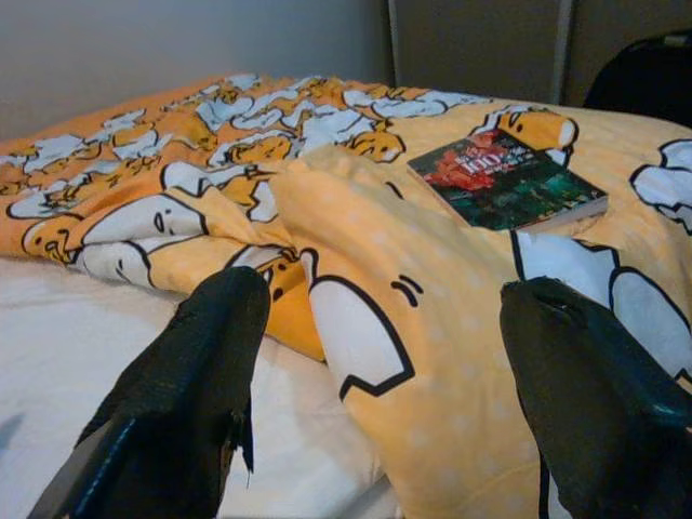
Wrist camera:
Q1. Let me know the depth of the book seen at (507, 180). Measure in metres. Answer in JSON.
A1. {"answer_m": 0.499}

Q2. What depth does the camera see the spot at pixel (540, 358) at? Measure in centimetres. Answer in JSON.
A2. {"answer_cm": 8.6}

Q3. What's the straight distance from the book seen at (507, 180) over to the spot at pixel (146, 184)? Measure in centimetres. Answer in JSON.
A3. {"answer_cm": 43.1}

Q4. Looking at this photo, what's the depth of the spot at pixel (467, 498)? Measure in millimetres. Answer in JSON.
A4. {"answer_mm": 248}

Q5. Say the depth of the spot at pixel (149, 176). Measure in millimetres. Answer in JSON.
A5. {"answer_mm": 559}

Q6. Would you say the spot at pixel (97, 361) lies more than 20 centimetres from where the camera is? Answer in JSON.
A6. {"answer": true}

